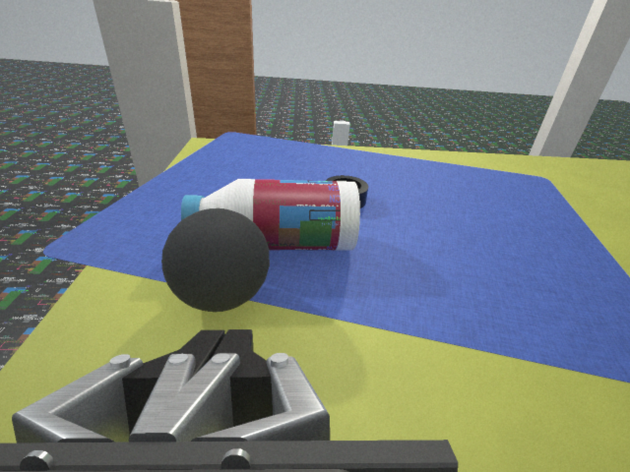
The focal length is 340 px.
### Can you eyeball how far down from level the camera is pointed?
34°

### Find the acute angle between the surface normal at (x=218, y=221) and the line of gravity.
11°

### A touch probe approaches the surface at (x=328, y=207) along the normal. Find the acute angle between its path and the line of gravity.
47°

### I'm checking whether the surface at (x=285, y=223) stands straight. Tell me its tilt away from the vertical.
18°

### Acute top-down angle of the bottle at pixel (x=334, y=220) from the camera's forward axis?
83°

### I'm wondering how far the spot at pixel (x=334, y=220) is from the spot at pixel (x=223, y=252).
3.8 inches

